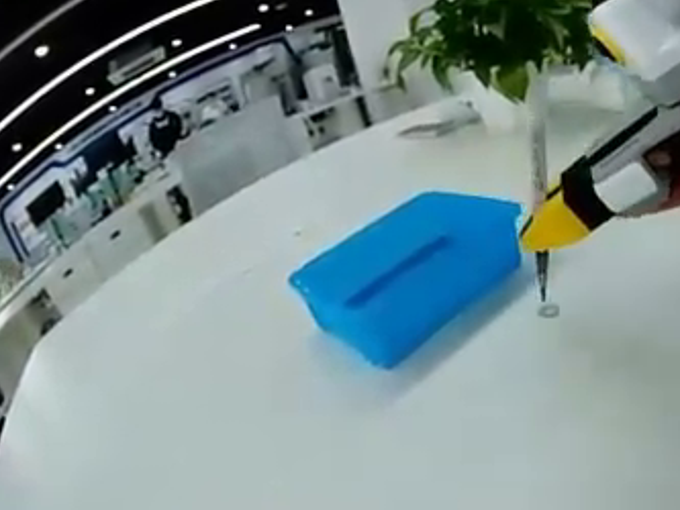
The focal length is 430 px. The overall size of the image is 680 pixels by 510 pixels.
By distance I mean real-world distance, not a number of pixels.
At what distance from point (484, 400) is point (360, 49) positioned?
3775 millimetres

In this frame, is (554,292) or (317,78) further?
(317,78)

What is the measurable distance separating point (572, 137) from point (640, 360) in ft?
1.654

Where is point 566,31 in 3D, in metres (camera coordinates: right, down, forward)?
(0.340, -0.399, 0.590)

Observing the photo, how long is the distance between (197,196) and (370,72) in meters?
2.456

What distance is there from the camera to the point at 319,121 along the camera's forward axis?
155.71 inches

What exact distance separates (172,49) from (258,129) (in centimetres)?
421.9

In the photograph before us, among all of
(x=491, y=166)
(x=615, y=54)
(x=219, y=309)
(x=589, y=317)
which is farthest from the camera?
(x=491, y=166)

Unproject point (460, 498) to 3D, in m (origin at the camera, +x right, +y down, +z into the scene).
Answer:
(0.055, 0.123, 0.187)

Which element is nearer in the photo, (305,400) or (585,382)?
(585,382)

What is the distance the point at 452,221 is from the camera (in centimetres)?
41.2

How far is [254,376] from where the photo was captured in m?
0.363

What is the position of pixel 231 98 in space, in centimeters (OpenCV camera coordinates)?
(-148.3, -196.3, 514.6)

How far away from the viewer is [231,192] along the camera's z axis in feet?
5.513

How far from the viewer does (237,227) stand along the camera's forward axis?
810 millimetres

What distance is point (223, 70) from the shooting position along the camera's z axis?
16.554 feet

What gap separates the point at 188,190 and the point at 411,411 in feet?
5.060

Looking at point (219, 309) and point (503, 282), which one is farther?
point (219, 309)

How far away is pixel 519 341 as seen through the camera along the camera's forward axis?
0.265 m

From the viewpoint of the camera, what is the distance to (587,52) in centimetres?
63.2

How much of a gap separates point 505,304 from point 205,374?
0.289 metres

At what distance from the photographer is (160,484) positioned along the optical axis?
29.6cm

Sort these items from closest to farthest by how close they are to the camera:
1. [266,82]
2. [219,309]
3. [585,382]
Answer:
1. [585,382]
2. [219,309]
3. [266,82]
